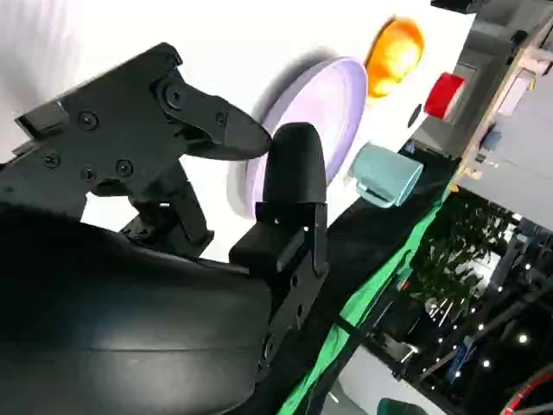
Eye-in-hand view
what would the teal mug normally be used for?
Holding drinks
What's the camera's distance to the surface at <399, 66>? No need to be exact.
~40 cm.
The plate at <320, 112> — depth? No need to be exact.
~37 cm.
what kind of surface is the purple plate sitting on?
It's sitting on a plain white tabletop.
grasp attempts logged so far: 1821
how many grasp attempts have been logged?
1821 grasp attempts have been logged so far.
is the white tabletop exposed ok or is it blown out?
It's blown out, with most of the white surface showing almost no detail.
